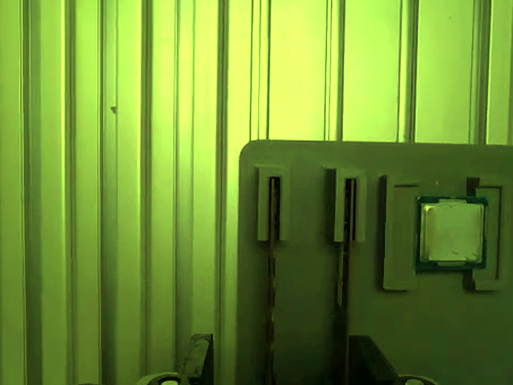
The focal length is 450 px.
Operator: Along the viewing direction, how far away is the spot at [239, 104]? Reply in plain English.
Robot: The depth is 9.3 inches.
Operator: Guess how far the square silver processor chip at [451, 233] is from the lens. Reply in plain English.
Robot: About 8.8 inches from the camera.
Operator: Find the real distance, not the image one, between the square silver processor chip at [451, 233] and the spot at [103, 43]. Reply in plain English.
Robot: That's roughly 8.0 inches.
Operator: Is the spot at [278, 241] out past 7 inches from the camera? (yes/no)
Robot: yes
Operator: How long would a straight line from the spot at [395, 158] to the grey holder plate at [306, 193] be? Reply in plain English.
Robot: I'd say 1.9 inches.
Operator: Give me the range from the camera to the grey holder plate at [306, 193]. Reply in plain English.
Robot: 9.1 inches or so.
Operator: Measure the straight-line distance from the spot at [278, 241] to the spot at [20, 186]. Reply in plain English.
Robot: Somewhere around 5.4 inches.
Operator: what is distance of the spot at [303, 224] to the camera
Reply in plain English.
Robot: 9.1 inches, roughly.
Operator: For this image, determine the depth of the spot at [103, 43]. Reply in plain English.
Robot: The spot at [103, 43] sits about 9.2 inches away.
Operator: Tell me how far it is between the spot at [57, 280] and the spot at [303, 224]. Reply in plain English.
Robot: Roughly 5.2 inches.
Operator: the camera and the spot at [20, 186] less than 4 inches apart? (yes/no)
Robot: no
